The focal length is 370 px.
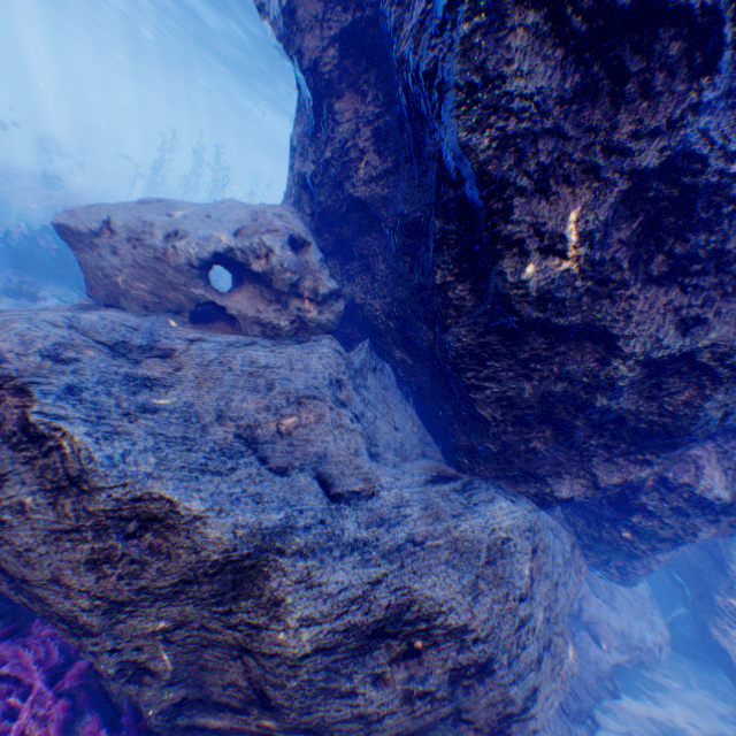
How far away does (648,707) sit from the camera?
694 centimetres

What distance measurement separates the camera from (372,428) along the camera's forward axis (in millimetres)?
4734

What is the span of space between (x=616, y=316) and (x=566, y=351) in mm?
497

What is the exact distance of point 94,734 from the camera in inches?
132

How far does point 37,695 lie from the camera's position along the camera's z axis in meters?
3.40

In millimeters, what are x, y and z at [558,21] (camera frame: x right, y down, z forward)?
(1058, -1927, 2045)

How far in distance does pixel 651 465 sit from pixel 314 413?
3.87 m

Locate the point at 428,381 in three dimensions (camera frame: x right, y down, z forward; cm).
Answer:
(86, 19, 527)

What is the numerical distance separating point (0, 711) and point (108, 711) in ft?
3.12

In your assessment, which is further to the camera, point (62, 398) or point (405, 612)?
point (405, 612)

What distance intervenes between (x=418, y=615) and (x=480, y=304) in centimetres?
277

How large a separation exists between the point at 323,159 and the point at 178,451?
13.3 feet

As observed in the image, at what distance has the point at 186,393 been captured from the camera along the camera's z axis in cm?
369

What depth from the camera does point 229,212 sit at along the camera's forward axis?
5457mm

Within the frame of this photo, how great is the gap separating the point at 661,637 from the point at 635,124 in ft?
36.6

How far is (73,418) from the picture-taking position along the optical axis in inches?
112

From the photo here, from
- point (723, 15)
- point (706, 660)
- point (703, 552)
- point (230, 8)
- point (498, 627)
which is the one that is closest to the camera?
point (723, 15)

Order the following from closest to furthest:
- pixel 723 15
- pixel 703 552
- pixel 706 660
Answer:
1. pixel 723 15
2. pixel 703 552
3. pixel 706 660

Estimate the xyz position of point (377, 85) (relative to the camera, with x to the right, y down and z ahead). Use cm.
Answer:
(10, -302, 394)

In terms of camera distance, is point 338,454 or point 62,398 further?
point 338,454

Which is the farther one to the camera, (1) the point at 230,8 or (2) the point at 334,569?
(1) the point at 230,8

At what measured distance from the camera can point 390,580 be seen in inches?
126

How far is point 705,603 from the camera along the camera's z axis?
788 cm
